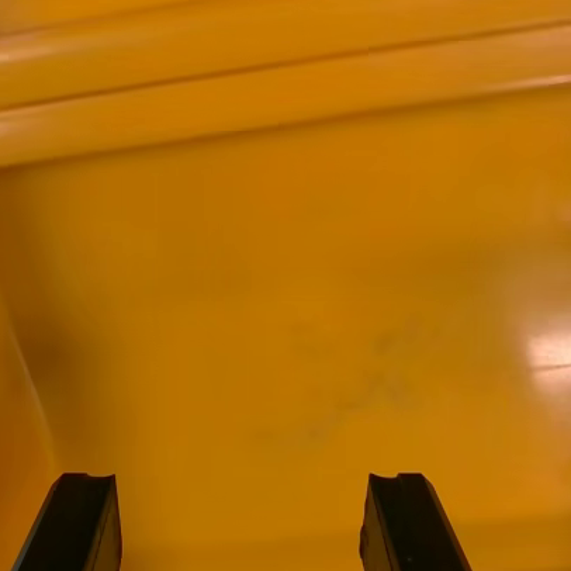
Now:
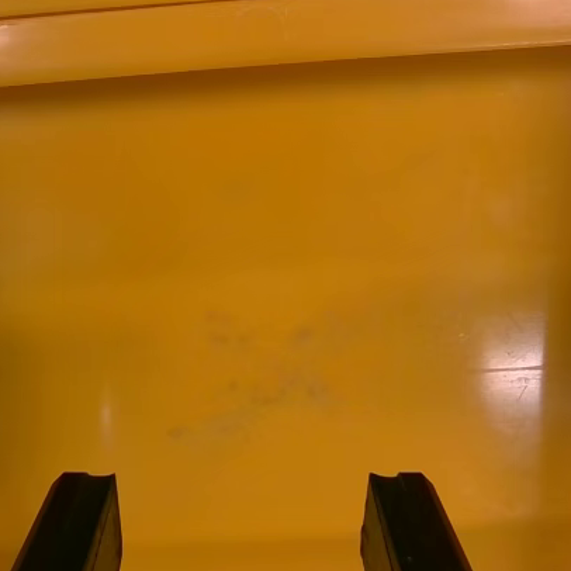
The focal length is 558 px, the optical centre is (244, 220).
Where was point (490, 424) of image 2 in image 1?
[566, 416]
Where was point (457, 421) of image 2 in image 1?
[533, 414]
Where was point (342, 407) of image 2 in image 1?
[420, 405]
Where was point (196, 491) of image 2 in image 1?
[281, 491]
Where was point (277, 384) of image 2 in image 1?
[358, 387]
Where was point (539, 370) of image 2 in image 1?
out of view
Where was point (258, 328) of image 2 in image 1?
[338, 334]
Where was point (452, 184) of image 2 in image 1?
[522, 189]
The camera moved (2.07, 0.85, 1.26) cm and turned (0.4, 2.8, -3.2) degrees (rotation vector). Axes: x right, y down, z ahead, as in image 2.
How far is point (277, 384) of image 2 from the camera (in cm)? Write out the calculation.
Match in image 1: (358, 387)
Lens distortion: small
Without the rotation = (358, 387) rotated by (-0.4, -2.8, 3.2) degrees = (321, 395)
Parallax in x = 321 − 277 = 44 px
Pixels from centre = 321 − 244 = 77 px
Depth = (focal length × move right − pixels from centre × move ahead) / parallax = (558 × 2.07 − 77 × 1.26) / 44 = (1155.06 − 97.02) / 44 = 1058.04 / 44 = 24.0 cm
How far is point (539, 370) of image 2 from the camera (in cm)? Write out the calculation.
Match in image 1: out of view, so can't triangulate
Depth ≈ 23.9 cm
